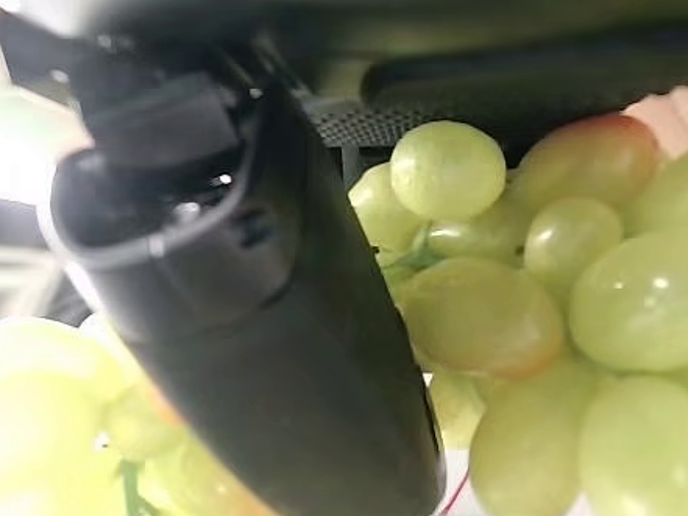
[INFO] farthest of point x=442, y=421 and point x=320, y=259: point x=442, y=421
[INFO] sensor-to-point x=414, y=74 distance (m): 0.061
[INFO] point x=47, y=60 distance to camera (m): 0.059
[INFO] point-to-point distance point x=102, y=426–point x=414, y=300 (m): 0.064
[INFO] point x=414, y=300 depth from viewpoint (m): 0.089
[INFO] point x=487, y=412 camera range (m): 0.086
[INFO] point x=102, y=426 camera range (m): 0.093
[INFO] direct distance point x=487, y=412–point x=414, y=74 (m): 0.062
